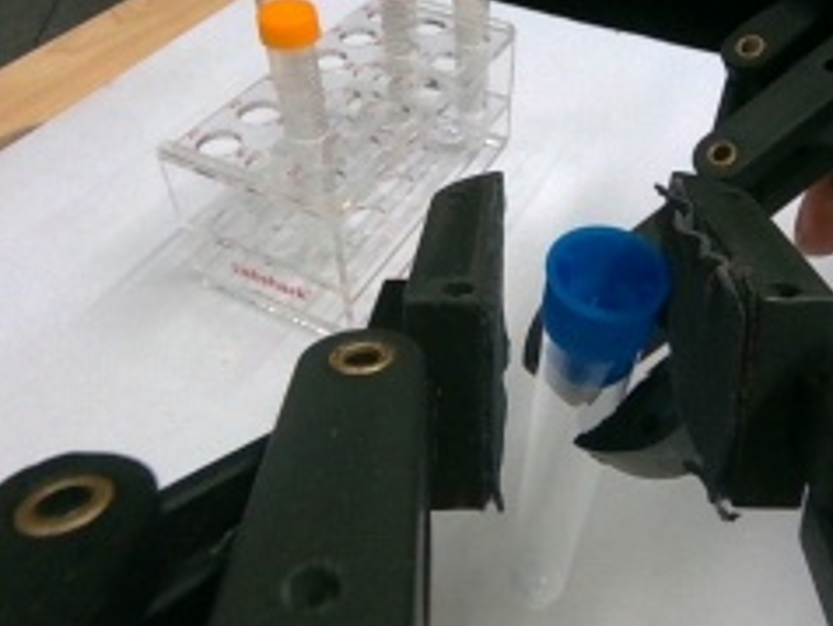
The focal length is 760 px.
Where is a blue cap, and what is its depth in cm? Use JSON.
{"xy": [603, 264], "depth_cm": 10.4}
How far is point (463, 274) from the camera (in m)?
0.079
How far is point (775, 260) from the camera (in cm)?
7.9
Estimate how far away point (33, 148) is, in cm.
39.5
